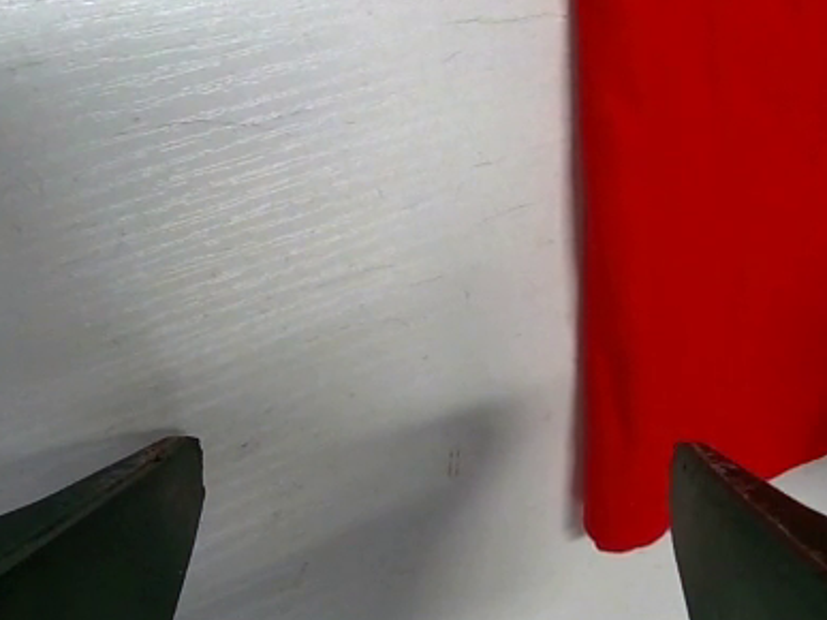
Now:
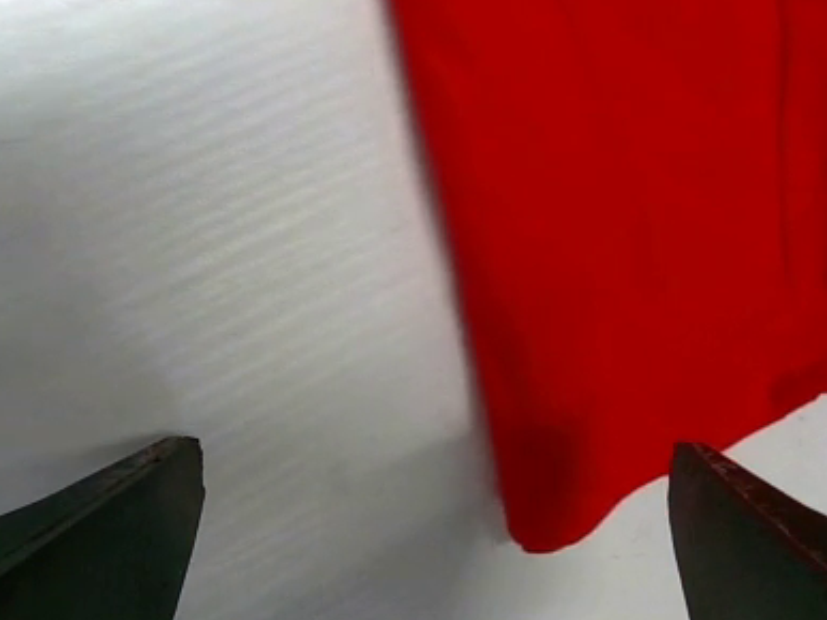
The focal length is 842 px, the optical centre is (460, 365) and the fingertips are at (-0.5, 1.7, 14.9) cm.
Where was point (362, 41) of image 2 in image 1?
[548, 77]
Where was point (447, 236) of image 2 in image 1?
[581, 257]
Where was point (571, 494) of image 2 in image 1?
[645, 501]
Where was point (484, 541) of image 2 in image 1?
[555, 537]
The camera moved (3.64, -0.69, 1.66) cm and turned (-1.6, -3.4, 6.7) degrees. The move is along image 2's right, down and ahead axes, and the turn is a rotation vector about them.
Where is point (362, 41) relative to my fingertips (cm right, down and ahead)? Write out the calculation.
Same point in image 1: (548, 77)
Lens distortion: small
With the camera's turn undone = (548, 77) rotated by (1.6, 3.4, -6.7) degrees = (564, 37)
Disparity in x = 564 - 362 = 202 px
Pixels from centre = 564 - 460 = 104 px
Depth = (focal length * move right - pixels from centre * move ahead) / disparity = (842 * 3.64 - 104 * 1.66) / 202 = (3064.88 - 172.64) / 202 = 2892.24 / 202 = 14.3 cm
Right of the camera = (x - centre x) * depth / focal length = (362 - 460) * 14.3 / 842 = -1.7 cm
Down from the camera = (y - centre y) * depth / focal length = (41 - 365) * 14.3 / 842 = -5.5 cm
Offset = (right, down, depth) - fingertips = (-1.7, -5.5, 14.3) - (-0.5, 1.7, 14.9) = (-1.2, -7.2, -0.6) cm
Between the fingers? no
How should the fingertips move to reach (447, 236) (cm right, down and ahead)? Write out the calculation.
Same point in image 1: (581, 257)
Lens distortion: small
With the camera's turn undone = (581, 257) rotated by (1.6, 3.4, -6.7) degrees = (618, 215)
Disparity in x = 618 - 447 = 171 px
Pixels from centre = 618 - 460 = 158 px
Depth = (focal length * move right - pixels from centre * move ahead) / disparity = (842 * 3.64 - 158 * 1.66) / 171 = (3064.88 - 262.28) / 171 = 2802.6 / 171 = 16.4 cm
Right of the camera = (x - centre x) * depth / focal length = (447 - 460) * 16.4 / 842 = -0.3 cm
Down from the camera = (y - centre y) * depth / focal length = (236 - 365) * 16.4 / 842 = -2.5 cm
Offset = (right, down, depth) - fingertips = (-0.3, -2.5, 16.4) - (-0.5, 1.7, 14.9) = (0.2, -4.2, 1.5) cm
Between the fingers? no
